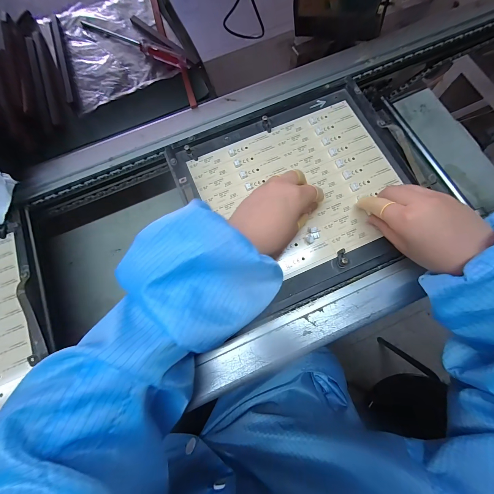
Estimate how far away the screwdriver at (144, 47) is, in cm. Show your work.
Edges: (79, 21), (189, 66)
Real size across the line of sight ≈ 19.8 cm
Size in pixels = √((189 − 79)² + (66 − 21)²) = 119 px
Focal length ≈ 230 px
Depth = focal length × real size / size in pixels = 230 × 19.8 / 119 = 38.3 cm
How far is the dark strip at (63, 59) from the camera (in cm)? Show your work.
Edges: (53, 15), (71, 104)
Real size across the line of sight ≈ 15.5 cm
Size in pixels = √((71 − 53)² + (104 − 15)²) = 91 px
Depth = focal length × real size / size in pixels = 230 × 15.5 / 91 = 39.2 cm
